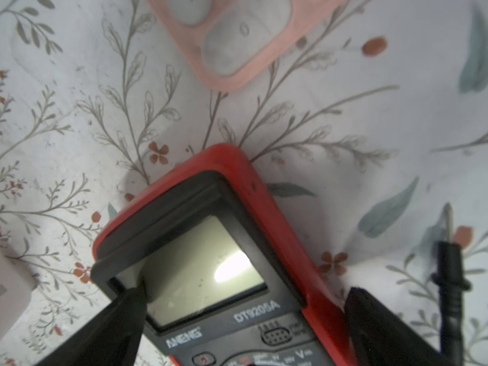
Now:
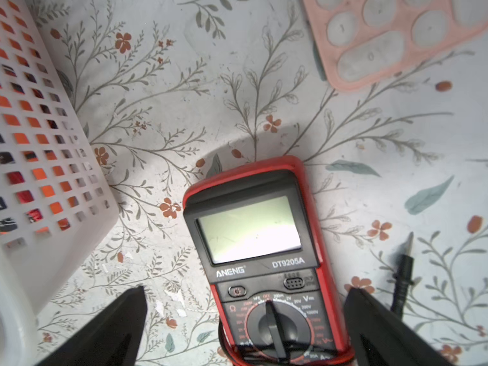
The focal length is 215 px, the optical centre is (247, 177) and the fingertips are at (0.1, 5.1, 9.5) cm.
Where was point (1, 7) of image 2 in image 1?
out of view
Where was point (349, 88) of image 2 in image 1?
[232, 85]
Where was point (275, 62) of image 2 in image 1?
[134, 68]
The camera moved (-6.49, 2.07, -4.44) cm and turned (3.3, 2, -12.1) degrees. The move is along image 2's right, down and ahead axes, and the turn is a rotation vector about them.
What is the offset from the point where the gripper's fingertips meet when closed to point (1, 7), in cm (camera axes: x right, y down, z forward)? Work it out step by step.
Same point in image 1: out of view, so can't triangulate
Depth by eye ≈ 15.1 cm
Right of the camera ≈ -17.4 cm
Down from the camera ≈ -11.2 cm
From the fingertips = (right, down, depth) - fingertips = (-17.4, -11.2, 15.1) - (0.1, 5.1, 9.5) = (-17.5, -16.3, 5.6) cm
Between the fingers? no
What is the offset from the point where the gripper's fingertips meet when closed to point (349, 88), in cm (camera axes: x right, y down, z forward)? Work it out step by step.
Same point in image 1: (232, 85)
Lens distortion: small
Corrected for the turn = (232, 85) rotated by (-3.3, -2, 12.1) degrees = (243, 97)
Shift in x = 243 - 349 = -106 px
Pixels from centre = 243 - 247 = -4 px
Depth = (focal length × move right - pixels from centre × move ahead) / shift = (215 × (-6.49) - (-4) × (-4.44)) / (-106) = (-1395.35 - 17.76) / (-106) = -1413.11 / (-106) = 13.3 cm
Right of the camera ≈ 6.4 cm
Down from the camera ≈ -5.2 cm
From the fingertips = (right, down, depth) - fingertips = (6.4, -5.2, 13.3) - (0.1, 5.1, 9.5) = (6.3, -10.3, 3.8) cm
Between the fingers? no
